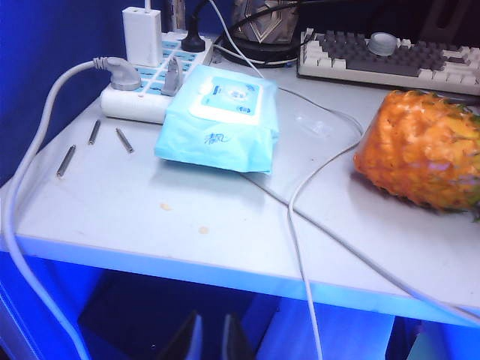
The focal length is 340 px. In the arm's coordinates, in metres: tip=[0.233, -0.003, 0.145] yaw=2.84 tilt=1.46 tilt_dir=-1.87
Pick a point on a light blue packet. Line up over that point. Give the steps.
Light blue packet: at (221, 121)
Where the gripper would land: below the picture
Gap right in the picture ≈ -0.016 m
Gap up in the picture ≈ 0.271 m
Picture right, in the arm's axes = (cos(yaw), sin(yaw)) = (cos(2.84), sin(2.84)) = (-0.955, 0.297)
Picture up, in the arm's axes = (-sin(yaw), cos(yaw)) = (-0.297, -0.955)
Move = gap right · picture right + gap up · picture up = -0.016 · (-0.955, 0.297) + 0.271 · (-0.297, -0.955) = (-0.065, -0.264) m
Target = tip + move = (0.233, -0.003) + (-0.065, -0.264) = (0.168, -0.267) m
Length of the move = √((-0.065)² + (-0.264)²) = 0.272 m
Lined up before the move (within 0.02 m)? 0.272 ≥ 0.02, so no
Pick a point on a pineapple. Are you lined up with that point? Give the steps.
Pineapple: at (424, 154)
Where the gripper would land: below the picture
Gap right in the picture ≈ 0.168 m
Gap up in the picture ≈ 0.209 m
Picture right, in the arm's axes = (cos(yaw), sin(yaw)) = (cos(2.84), sin(2.84)) = (-0.955, 0.297)
Picture up, in the arm's axes = (-sin(yaw), cos(yaw)) = (-0.297, -0.955)
Move = gap right · picture right + gap up · picture up = 0.168 · (-0.955, 0.297) + 0.209 · (-0.297, -0.955) = (-0.223, -0.150) m
Target = tip + move = (0.233, -0.003) + (-0.223, -0.150) = (0.010, -0.153) m
Length of the move = √((-0.223)² + (-0.150)²) = 0.269 m
Lined up (within 0.02 m)? 0.269 ≥ 0.02, so no
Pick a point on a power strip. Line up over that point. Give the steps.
Power strip: at (143, 90)
Where the gripper would land: below the picture
Gap right in the picture ≈ -0.123 m
Gap up in the picture ≈ 0.364 m
Picture right, in the arm's axes = (cos(yaw), sin(yaw)) = (cos(2.84), sin(2.84)) = (-0.955, 0.297)
Picture up, in the arm's axes = (-sin(yaw), cos(yaw)) = (-0.297, -0.955)
Move = gap right · picture right + gap up · picture up = -0.123 · (-0.955, 0.297) + 0.364 · (-0.297, -0.955) = (0.009, -0.384) m
Target = tip + move = (0.233, -0.003) + (0.009, -0.384) = (0.242, -0.387) m
Length of the move = √(0.009² + (-0.384)²) = 0.384 m
Lined up before the move (within 0.02 m)? 0.384 ≥ 0.02, so no
